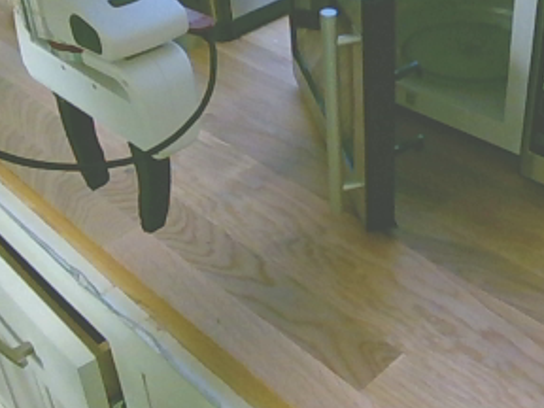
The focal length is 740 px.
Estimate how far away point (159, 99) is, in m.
0.500
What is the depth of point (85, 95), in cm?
55.9
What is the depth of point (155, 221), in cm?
60.0
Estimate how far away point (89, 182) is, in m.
0.645
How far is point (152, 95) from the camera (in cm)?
49.5
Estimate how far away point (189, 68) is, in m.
0.515
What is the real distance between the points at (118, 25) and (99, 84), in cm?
7.4
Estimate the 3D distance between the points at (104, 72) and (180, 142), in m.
0.075
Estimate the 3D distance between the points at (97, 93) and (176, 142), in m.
0.078
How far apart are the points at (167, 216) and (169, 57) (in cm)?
16.2
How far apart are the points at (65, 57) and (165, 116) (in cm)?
12.0
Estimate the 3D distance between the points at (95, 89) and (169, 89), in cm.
7.7
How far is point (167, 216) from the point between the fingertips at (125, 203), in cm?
5.0
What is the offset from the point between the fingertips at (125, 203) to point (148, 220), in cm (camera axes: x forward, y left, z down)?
-4.1, -3.2, 0.9
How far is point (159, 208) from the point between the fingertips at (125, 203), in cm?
5.5
